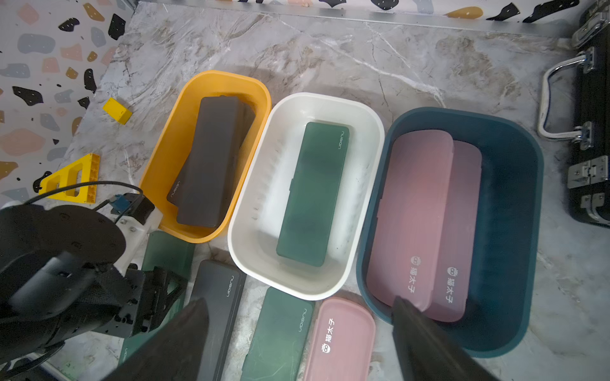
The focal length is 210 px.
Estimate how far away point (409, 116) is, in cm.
27.0
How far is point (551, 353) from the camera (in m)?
0.246
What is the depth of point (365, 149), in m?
0.327
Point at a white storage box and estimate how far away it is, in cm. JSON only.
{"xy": [308, 282], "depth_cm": 27.8}
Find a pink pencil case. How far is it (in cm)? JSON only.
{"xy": [344, 331], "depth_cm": 27.4}
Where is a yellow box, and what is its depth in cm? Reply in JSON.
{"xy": [113, 107], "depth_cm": 45.1}
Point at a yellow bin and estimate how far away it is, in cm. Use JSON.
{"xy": [210, 83], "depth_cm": 36.8}
